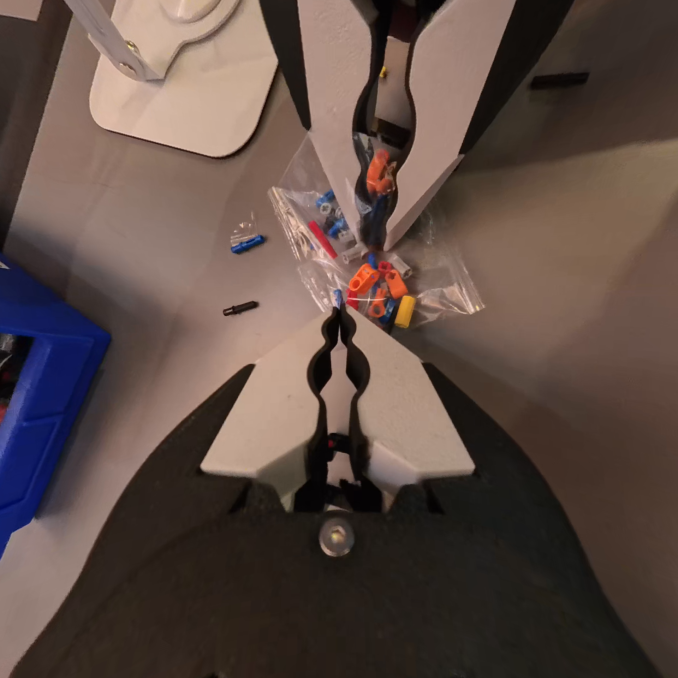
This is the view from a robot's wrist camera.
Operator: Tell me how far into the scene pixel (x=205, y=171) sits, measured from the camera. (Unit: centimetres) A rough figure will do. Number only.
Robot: 21
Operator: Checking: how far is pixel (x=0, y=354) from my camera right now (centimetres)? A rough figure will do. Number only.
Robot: 19
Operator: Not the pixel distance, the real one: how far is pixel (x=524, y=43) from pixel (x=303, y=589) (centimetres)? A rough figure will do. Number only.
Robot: 14
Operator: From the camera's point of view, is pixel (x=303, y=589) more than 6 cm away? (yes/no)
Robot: no
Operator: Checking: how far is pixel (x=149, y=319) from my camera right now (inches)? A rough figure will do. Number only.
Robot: 9
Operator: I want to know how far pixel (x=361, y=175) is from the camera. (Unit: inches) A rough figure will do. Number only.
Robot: 5
